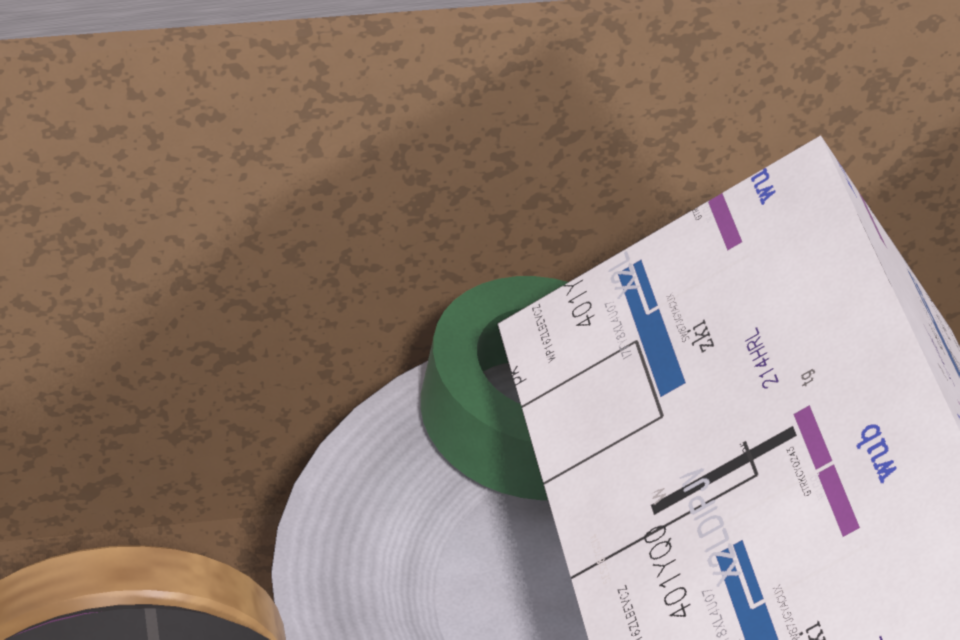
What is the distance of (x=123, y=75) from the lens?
60.3 centimetres

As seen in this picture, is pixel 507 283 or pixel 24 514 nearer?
pixel 507 283

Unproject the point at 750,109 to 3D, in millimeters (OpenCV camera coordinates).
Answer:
(66, -51, 645)

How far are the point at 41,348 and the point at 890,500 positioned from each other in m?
0.269

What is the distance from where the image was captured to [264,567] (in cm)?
70.8

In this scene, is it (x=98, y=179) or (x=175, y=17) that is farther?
(x=175, y=17)

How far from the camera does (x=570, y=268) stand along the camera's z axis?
67.3 centimetres

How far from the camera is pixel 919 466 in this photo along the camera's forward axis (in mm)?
464

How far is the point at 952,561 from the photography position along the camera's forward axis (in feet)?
1.467

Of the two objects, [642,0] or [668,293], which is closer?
[668,293]

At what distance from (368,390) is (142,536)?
7.7cm

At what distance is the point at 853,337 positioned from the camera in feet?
1.614

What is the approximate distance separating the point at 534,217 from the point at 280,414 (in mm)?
90

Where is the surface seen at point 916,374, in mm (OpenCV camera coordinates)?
(79, 10, 478)

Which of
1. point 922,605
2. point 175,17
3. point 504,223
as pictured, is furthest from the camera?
point 175,17

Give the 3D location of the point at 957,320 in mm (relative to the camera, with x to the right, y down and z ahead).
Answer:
(129, 0, 714)

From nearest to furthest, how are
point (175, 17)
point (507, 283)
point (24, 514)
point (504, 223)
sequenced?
1. point (507, 283)
2. point (504, 223)
3. point (24, 514)
4. point (175, 17)

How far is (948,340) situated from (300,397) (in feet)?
0.661

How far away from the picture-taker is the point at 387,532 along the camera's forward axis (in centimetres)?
59.0

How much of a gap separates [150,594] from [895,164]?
244 millimetres

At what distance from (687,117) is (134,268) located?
5.52 inches

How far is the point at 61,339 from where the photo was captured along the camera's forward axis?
659mm

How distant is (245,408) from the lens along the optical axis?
0.689 metres
